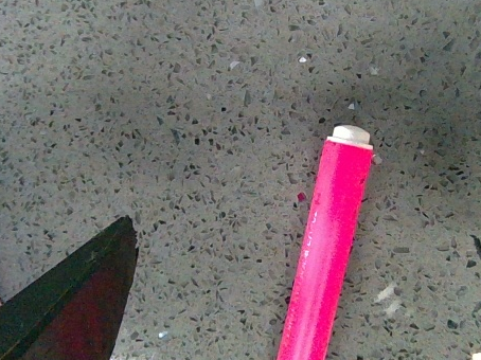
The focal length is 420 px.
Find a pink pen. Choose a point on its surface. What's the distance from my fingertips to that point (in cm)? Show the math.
Where the fingertips would meet: pixel (301, 232), depth ≈ 10.0 cm
Pink pen: pixel (346, 153), depth ≈ 13.1 cm
Forward = object depth - fingertip depth = 13.1 - 10.0 = 3.1 cm
Right of the fingertips ≈ 1.6 cm
Down from the fingertips ≈ -1.8 cm
Distance = √(forward² + right² + down²) = √(3.1² + 1.6² + (-1.8)²) = 3.9 cm
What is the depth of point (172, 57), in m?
0.15
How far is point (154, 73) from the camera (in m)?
0.15
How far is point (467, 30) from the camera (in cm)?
13.4
